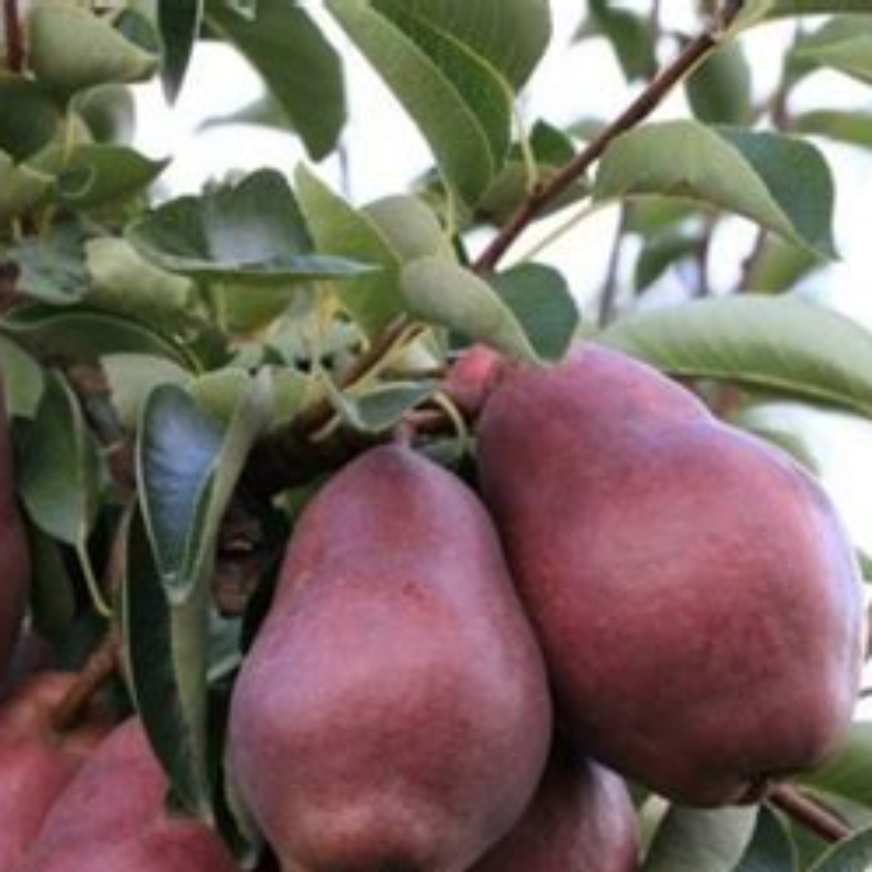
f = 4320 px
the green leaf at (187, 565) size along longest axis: 78 mm
